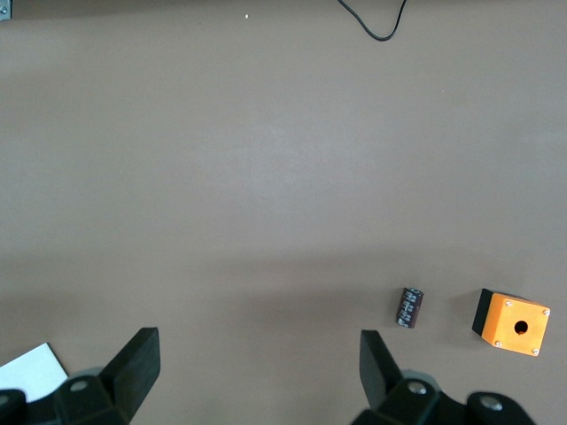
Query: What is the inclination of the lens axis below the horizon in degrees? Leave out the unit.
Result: 86
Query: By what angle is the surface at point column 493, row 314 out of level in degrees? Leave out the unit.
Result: 88
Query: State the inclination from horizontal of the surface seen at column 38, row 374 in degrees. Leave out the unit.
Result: 90
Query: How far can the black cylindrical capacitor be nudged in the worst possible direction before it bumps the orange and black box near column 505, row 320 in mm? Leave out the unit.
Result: 102
